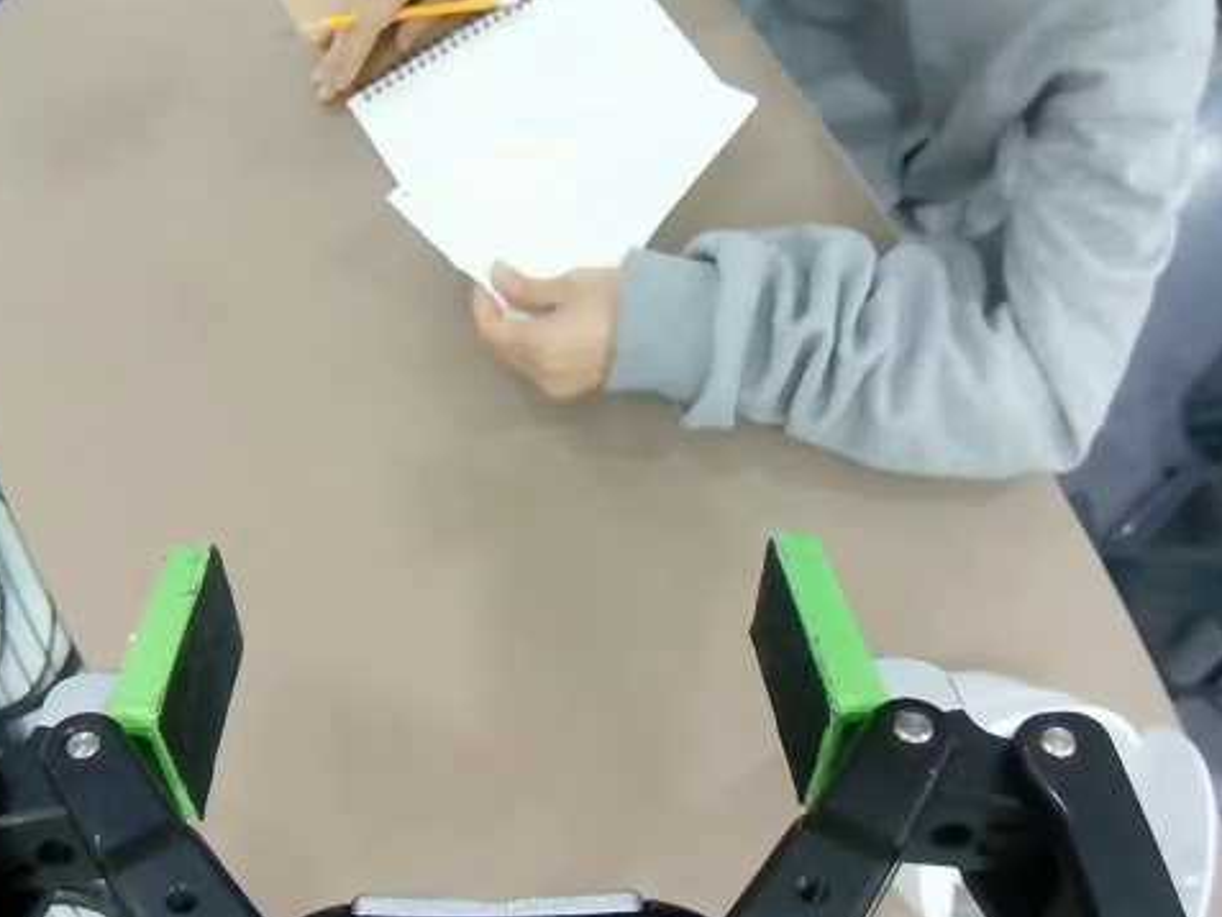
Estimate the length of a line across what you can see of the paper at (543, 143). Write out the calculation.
Physical span ≈ 21.5 cm
Edges: (414, 224), (695, 50)
Apparent span = √((695 - 414)² + (224 - 50)²) = 331 px
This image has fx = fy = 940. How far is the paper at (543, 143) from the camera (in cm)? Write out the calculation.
Distance from the camera = focal length · physical span / apparent span = 940 · 21.5 / 331 = 61.1 cm
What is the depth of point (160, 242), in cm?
57.3
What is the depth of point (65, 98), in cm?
59.3
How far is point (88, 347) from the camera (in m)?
0.561
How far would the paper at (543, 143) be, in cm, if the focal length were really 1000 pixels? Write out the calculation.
Distance from the camera = focal length · physical span / apparent span = 1000 · 21.5 / 331 = 65.0 cm
